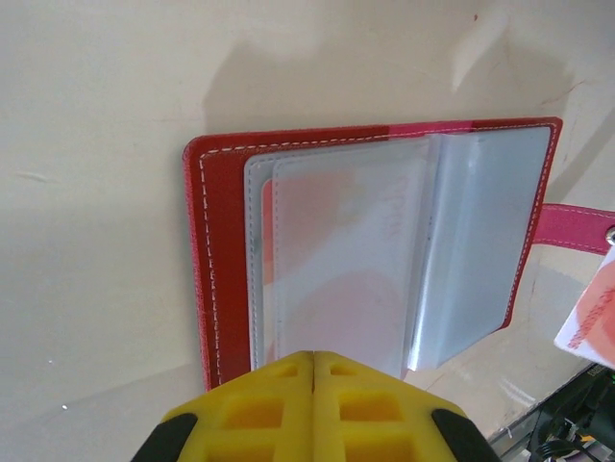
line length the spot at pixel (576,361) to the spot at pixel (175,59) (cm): 38.3
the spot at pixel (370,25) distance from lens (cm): 9.8
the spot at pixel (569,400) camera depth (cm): 32.2
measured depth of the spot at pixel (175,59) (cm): 7.5
